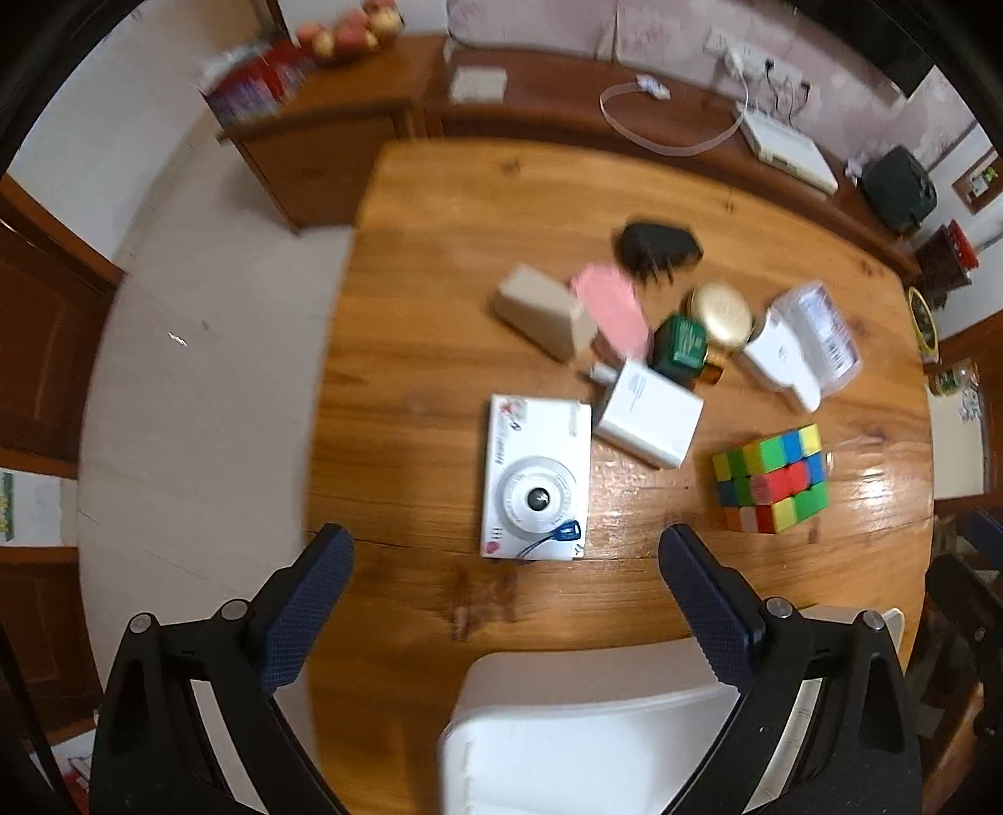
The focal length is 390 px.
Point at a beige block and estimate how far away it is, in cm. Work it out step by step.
Position in the image: (545, 311)
Opposite edges: (502, 280), (590, 345)
Size in pixels = sqrt((590 - 502)**2 + (345 - 280)**2) = 109 px
Physical size ~ 6.5 cm
Distance = focal length * physical size / size in pixels = 390 * 6.5 / 109 = 23.3 cm
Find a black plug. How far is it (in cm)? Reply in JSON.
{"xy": [654, 245], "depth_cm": 23.6}
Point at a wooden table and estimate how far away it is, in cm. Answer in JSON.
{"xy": [439, 264], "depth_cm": 25.1}
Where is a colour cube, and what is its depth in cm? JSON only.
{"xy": [773, 480], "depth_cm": 17.7}
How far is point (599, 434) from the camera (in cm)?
22.3
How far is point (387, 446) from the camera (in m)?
0.23
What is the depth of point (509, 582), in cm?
21.6
